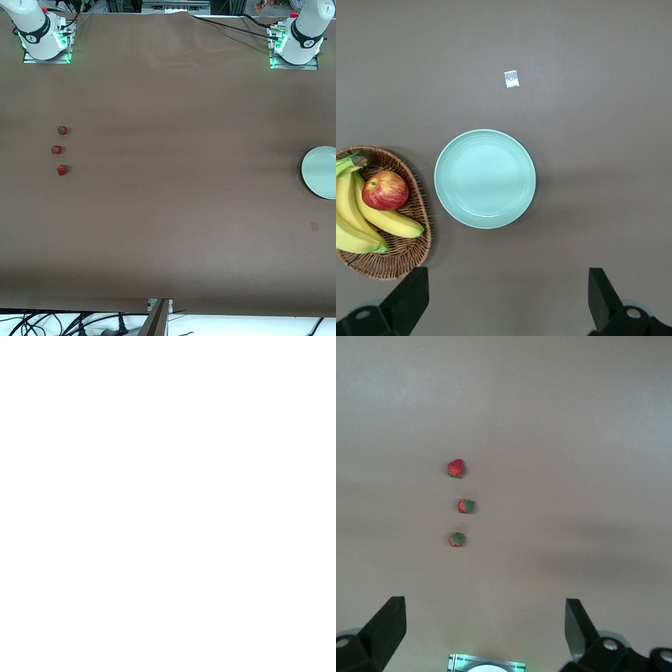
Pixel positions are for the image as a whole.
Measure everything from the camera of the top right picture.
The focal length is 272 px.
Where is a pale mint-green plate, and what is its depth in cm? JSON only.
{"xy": [485, 178], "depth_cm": 54.6}
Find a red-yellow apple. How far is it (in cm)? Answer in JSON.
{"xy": [385, 190], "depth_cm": 47.8}
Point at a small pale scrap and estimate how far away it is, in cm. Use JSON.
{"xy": [512, 78], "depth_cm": 51.6}
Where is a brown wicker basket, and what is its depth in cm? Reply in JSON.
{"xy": [405, 254], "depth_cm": 56.7}
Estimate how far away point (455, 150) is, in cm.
53.0
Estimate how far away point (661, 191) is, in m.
0.552
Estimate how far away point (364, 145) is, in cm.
54.0
